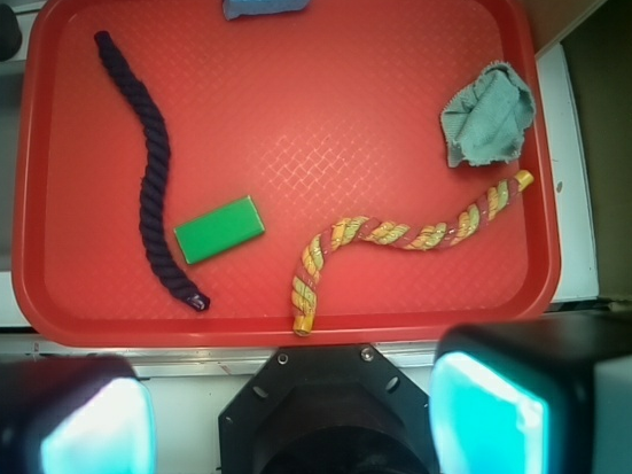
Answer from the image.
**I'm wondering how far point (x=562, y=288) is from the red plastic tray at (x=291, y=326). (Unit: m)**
Taking depth into account, the red plastic tray at (x=291, y=326) and point (x=562, y=288) are 0.225 m apart.

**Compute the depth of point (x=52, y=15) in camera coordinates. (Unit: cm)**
The depth of point (x=52, y=15) is 27.2 cm.

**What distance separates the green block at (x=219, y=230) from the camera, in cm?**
The green block at (x=219, y=230) appears at a camera distance of 26.6 cm.

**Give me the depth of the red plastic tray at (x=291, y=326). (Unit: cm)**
Seen from the camera, the red plastic tray at (x=291, y=326) lies at a depth of 26.2 cm.

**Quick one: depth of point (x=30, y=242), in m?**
From where the picture was taken, point (x=30, y=242) is about 0.255 m away.

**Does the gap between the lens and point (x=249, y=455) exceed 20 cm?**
yes

